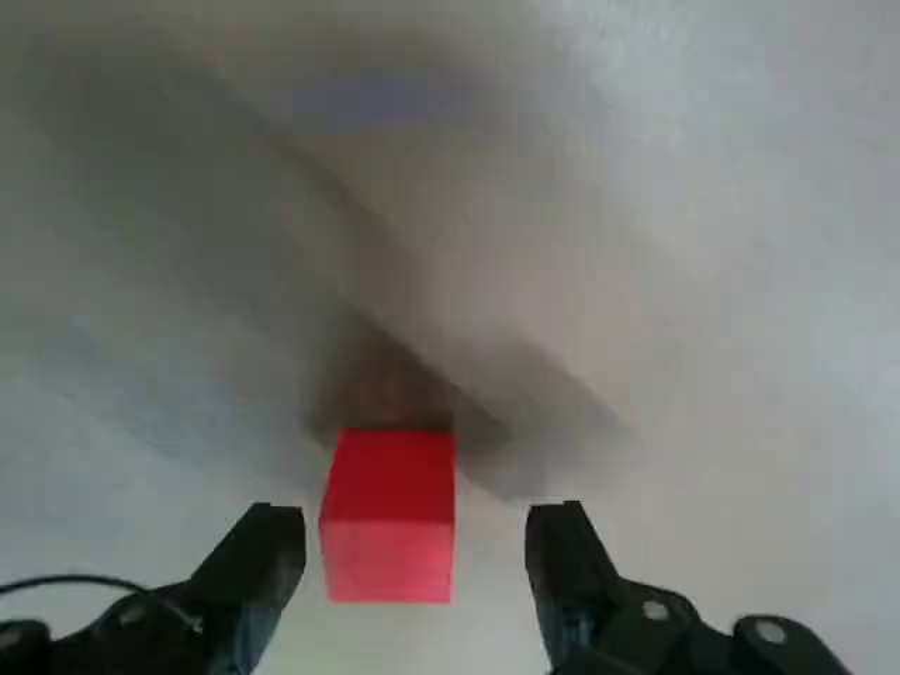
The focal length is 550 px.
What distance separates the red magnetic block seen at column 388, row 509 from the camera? About 136 mm.
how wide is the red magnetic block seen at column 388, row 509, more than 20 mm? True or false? True.
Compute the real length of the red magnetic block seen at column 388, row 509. About 46 mm.
